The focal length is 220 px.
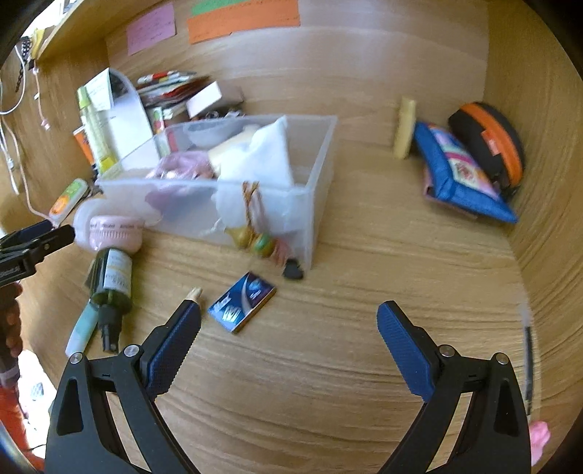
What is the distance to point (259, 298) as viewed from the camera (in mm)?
163

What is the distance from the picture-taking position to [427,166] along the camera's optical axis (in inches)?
9.20

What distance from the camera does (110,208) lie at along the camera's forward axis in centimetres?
19.9

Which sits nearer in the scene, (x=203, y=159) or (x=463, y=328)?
(x=463, y=328)

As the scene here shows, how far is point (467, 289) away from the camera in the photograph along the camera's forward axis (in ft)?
0.509

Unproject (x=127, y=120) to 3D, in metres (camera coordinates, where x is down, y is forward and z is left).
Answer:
(-0.219, 0.283, 0.288)

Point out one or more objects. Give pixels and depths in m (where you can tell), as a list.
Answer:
- blue pouch (459, 175): 0.180 m
- dark green bottle (111, 279): 0.141 m
- clear plastic bin (321, 153)
- wooden desk (346, 365): 0.130 m
- flat blue packet (242, 301): 0.160 m

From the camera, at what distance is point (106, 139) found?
312mm

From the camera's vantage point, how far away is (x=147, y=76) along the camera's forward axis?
29.2 cm

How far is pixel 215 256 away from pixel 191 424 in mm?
145

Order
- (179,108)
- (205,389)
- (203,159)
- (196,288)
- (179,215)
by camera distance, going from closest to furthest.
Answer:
(205,389) → (196,288) → (179,215) → (203,159) → (179,108)

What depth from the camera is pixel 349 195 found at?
0.252 metres

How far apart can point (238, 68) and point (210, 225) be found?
31.7cm

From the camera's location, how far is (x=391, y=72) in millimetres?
252

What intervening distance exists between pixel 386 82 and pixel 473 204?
0.237 m

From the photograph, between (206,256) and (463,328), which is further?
(206,256)

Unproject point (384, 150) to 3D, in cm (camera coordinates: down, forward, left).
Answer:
(-15.9, 34.0, -16.5)

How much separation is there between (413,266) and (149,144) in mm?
360
